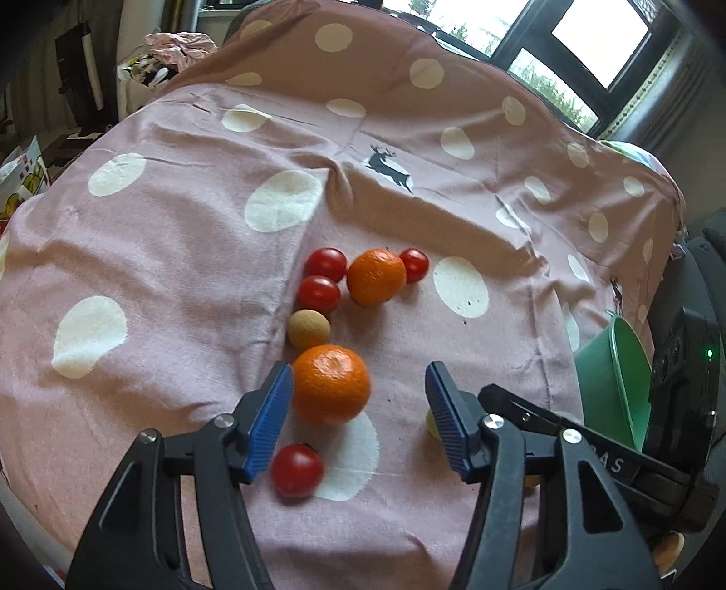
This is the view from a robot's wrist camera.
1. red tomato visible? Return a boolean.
True
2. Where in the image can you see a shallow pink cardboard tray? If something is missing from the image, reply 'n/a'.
n/a
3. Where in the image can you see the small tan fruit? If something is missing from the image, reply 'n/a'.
(309, 329)
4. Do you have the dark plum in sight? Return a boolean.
False
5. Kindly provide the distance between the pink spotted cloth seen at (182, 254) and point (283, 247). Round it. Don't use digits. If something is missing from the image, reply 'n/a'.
Three inches
